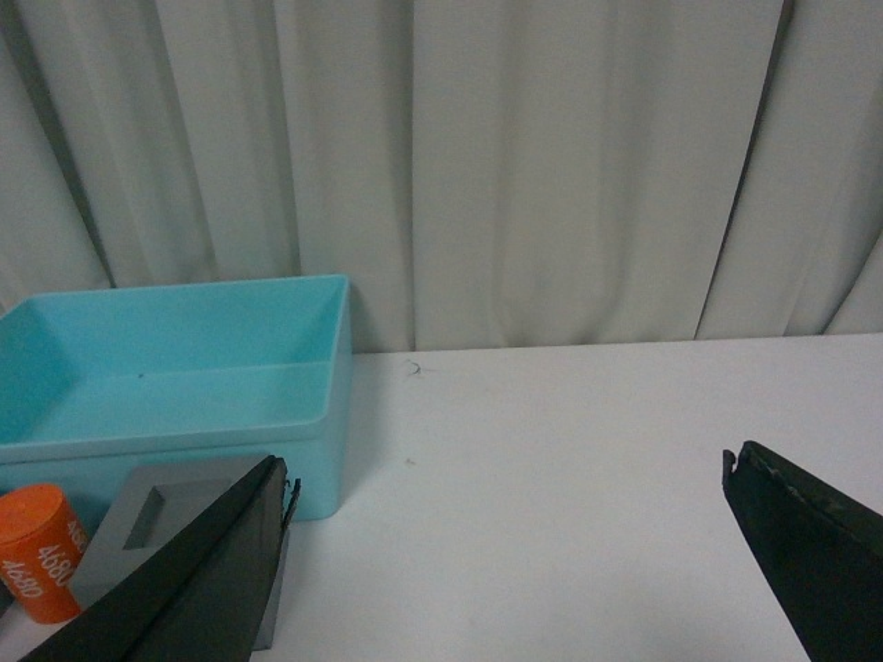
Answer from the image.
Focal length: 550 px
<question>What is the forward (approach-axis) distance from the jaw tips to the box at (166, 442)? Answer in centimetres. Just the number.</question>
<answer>19.8</answer>
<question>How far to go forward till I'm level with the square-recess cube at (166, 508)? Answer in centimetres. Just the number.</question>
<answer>17.0</answer>
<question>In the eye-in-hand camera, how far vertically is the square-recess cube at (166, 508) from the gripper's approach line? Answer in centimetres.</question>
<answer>down 19.9</answer>
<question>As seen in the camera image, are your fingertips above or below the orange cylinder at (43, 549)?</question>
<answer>above</answer>
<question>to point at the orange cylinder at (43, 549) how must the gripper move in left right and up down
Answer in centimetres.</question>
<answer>left 24.6; down 20.2</answer>
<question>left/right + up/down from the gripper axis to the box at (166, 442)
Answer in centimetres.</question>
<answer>left 18.9; down 16.8</answer>
